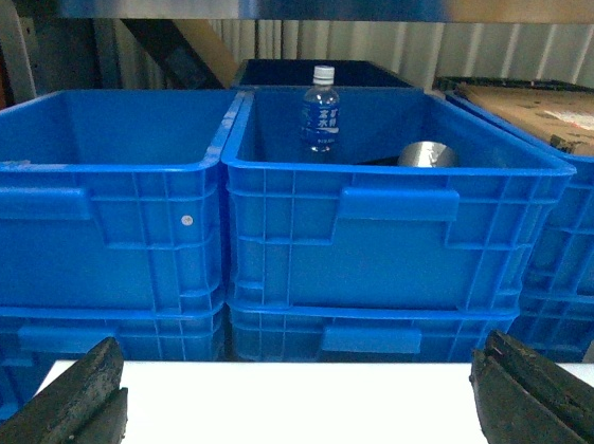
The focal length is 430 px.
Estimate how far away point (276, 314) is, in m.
0.451
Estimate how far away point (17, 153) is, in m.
0.583
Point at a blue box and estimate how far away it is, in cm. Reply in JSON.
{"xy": [331, 232], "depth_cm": 39.9}
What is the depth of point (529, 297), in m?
0.479
